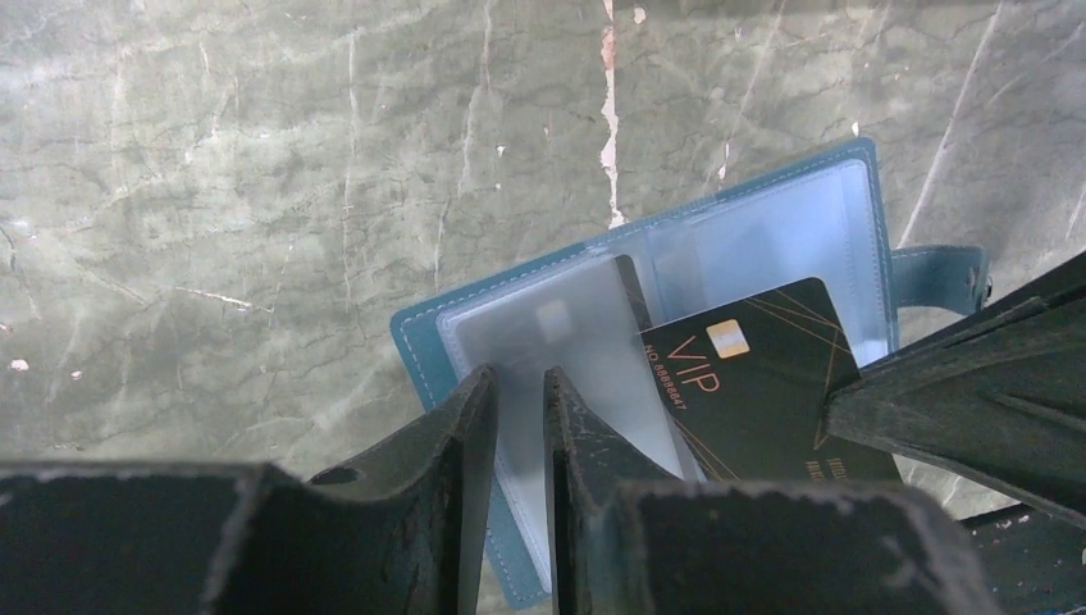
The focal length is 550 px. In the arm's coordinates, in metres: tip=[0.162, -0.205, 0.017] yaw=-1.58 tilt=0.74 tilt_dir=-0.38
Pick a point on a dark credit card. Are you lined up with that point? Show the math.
Dark credit card: at (752, 359)
Spot straight below the gripper: (509, 364)
Gap right in the picture ≈ 0.062 m
Gap up in the picture ≈ 0.005 m
Picture right, in the arm's axes = (cos(yaw), sin(yaw)) = (cos(-1.58), sin(-1.58)) = (-0.009, -1.000)
Picture up, in the arm's axes = (-sin(yaw), cos(yaw)) = (1.000, -0.009)
Move = gap right × picture right + gap up × picture up = 0.062 × (-0.009, -1.000) + 0.005 × (1.000, -0.009) = (0.004, -0.062) m
New position = tip + move = (0.162, -0.205) + (0.004, -0.062) = (0.166, -0.267) m
Length of the move = √(0.004² + (-0.062)²) = 0.062 m
Lined up (within 0.02 m)? 0.062 ≥ 0.02, so no
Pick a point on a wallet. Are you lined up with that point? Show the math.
Wallet: at (789, 227)
Spot straight below the gripper: (509, 364)
Gap right in the picture ≈ 0.084 m
Gap up in the picture ≈ 0.039 m
Picture right, in the arm's axes = (cos(yaw), sin(yaw)) = (cos(-1.58), sin(-1.58)) = (-0.009, -1.000)
Picture up, in the arm's axes = (-sin(yaw), cos(yaw)) = (1.000, -0.009)
Move = gap right × picture right + gap up × picture up = 0.084 × (-0.009, -1.000) + 0.039 × (1.000, -0.009) = (0.038, -0.084) m
New position = tip + move = (0.162, -0.205) + (0.038, -0.084) = (0.200, -0.289) m
Length of the move = √(0.038² + (-0.084)²) = 0.092 m
Lined up (within 0.02 m)? 0.092 ≥ 0.02, so no
